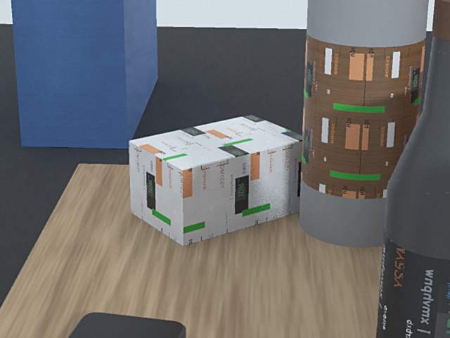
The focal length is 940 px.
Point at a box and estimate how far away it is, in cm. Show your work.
Location: (215, 177)
Opposite edges: (131, 198), (301, 162)
Size in the image = sqrt((301 - 131)^2 + (198 - 162)^2) = 174 px
Real size ≈ 14.1 cm
Distance from the camera = focal length * real size / size in the image = 940 * 14.1 / 174 = 76.2 cm
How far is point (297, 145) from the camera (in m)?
0.75
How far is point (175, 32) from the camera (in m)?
4.83
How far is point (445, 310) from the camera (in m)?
0.45
